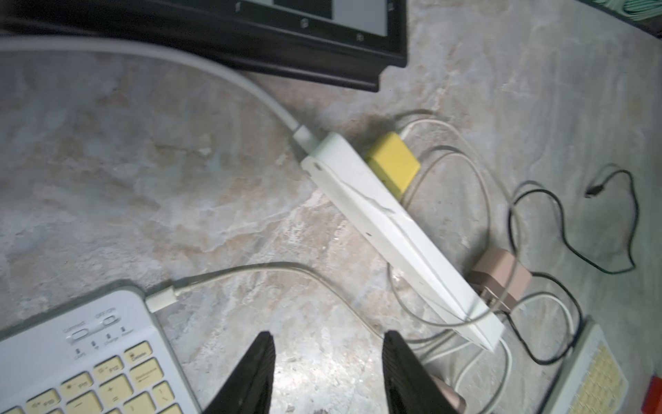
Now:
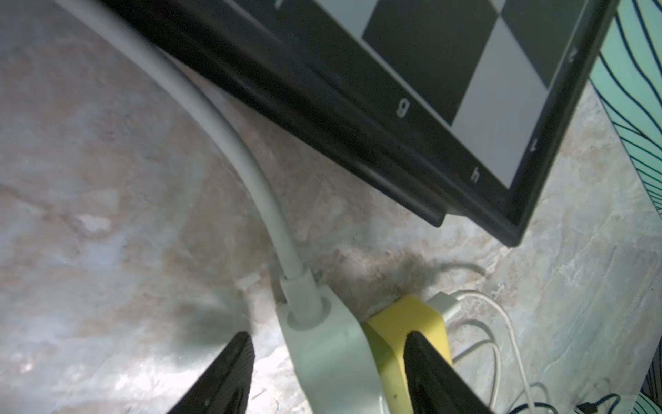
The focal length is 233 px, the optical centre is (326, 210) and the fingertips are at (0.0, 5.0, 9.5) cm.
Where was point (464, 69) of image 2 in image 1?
out of view
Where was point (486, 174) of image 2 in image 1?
[367, 34]
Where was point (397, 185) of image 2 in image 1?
[337, 75]
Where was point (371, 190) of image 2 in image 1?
[325, 86]
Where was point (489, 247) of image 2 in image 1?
[427, 93]
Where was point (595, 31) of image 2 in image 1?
out of view
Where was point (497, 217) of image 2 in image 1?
[387, 52]
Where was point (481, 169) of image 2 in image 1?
[362, 33]
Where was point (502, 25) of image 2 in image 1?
out of view
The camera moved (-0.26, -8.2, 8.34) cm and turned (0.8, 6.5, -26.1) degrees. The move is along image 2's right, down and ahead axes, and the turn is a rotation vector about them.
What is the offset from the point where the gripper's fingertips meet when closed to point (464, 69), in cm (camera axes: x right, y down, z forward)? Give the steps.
In image 1: out of view, so can't triangulate
Depth by eye: about 8.0 cm
Right of the camera: about 4.8 cm
Down from the camera: about -4.6 cm
Offset = (right, down, depth) - fingertips = (4.8, -4.6, 8.0) - (0.0, 5.0, 9.5) = (4.8, -9.6, -1.5) cm
Between the fingers? no
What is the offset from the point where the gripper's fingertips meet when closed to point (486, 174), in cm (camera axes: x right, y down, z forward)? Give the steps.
In image 1: (367, 34)
Lens distortion: small, but non-square pixels can throw off triangulation
Depth by eye: about 9.0 cm
Right of the camera = (x - centre x) * depth / focal length = (486 - 326) * 9.0 / 233 = 6.2 cm
Down from the camera = (y - centre y) * depth / focal length = (174 - 210) * 9.0 / 233 = -1.4 cm
Offset = (right, down, depth) - fingertips = (6.2, -1.4, 9.0) - (0.0, 5.0, 9.5) = (6.2, -6.4, -0.5) cm
Between the fingers? no
